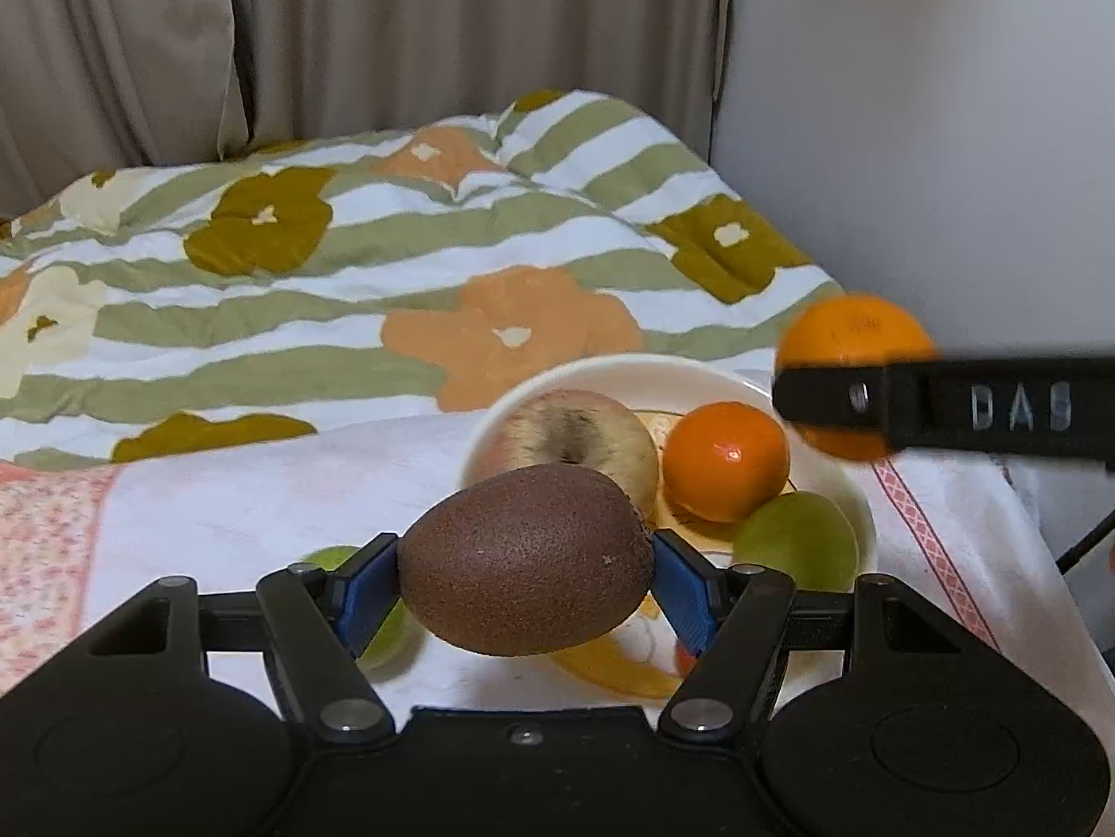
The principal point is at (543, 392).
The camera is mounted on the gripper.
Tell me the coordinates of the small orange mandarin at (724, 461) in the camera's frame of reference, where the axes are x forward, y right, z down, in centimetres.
[25.2, 8.7, 2.3]

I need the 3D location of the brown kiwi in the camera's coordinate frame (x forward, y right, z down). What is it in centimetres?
[12.6, 0.3, 3.2]

